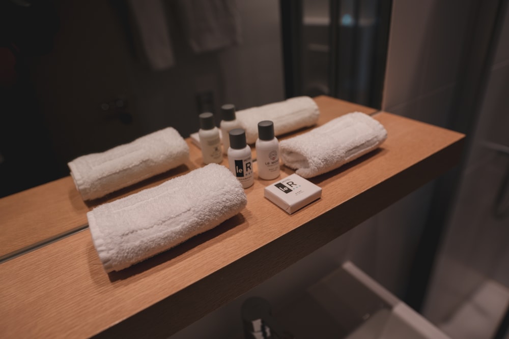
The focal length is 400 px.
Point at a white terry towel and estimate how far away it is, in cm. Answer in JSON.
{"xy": [164, 215], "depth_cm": 39.2}
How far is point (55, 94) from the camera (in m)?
0.462
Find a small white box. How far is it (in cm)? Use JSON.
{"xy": [292, 193], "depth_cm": 45.6}
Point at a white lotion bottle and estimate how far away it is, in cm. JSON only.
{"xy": [240, 157], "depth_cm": 46.5}
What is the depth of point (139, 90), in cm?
50.8
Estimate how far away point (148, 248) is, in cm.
38.2
